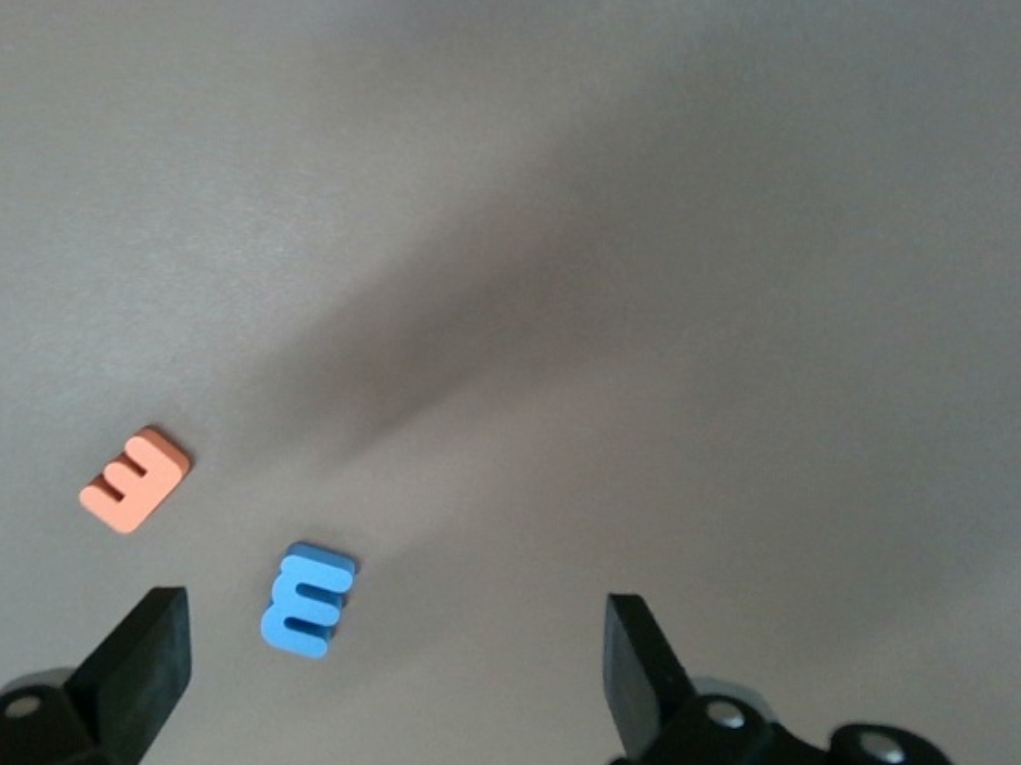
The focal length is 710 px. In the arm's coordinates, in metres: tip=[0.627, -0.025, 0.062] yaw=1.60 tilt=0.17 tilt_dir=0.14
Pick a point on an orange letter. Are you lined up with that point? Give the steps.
Orange letter: at (137, 481)
Where the gripper would land: (406, 495)
Error right in the image ≈ -0.084 m
Error up in the image ≈ 0.011 m
Image right, in the arm's axes = (cos(yaw), sin(yaw)) = (cos(1.60), sin(1.60)) = (-0.029, 1.000)
Image up, in the arm's axes = (-sin(yaw), cos(yaw)) = (-1.000, -0.029)
Move = error right * image right + error up * image up = -0.084 * (-0.029, 1.000) + 0.011 * (-1.000, -0.029) = (-0.009, -0.084) m
Target = tip + move = (0.627, -0.025) + (-0.009, -0.084) = (0.618, -0.109) m
Length of the move = sqrt((-0.009)^2 + (-0.084)^2) = 0.084 m
Lined up (within 0.02 m)? 0.084 >= 0.02, so no
